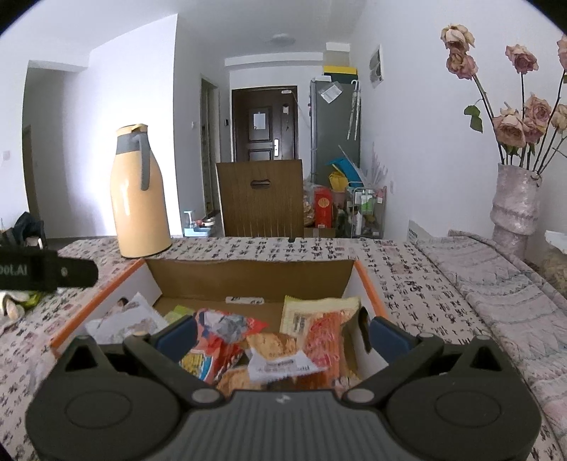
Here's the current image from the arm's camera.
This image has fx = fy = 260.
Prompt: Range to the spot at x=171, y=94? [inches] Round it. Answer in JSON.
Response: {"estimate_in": 87}

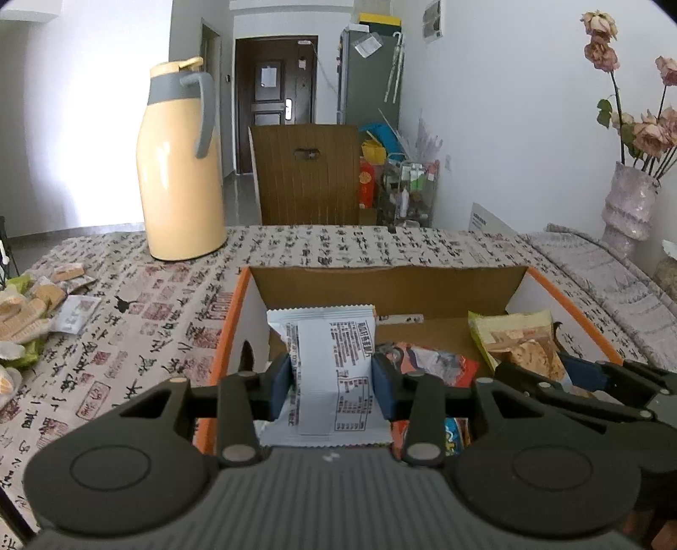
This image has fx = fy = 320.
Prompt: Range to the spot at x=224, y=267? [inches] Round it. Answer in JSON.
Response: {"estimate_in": 17}

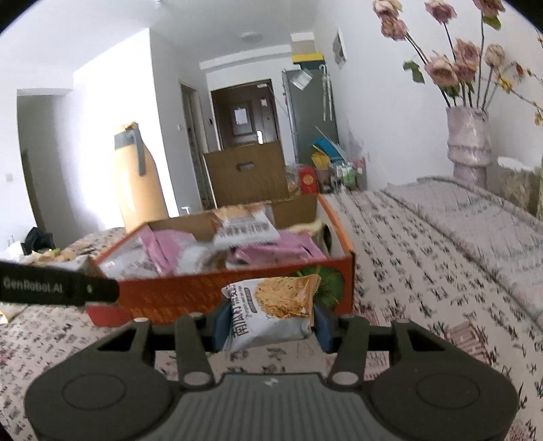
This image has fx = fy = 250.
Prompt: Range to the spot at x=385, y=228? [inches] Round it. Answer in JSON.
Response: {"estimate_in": 16}

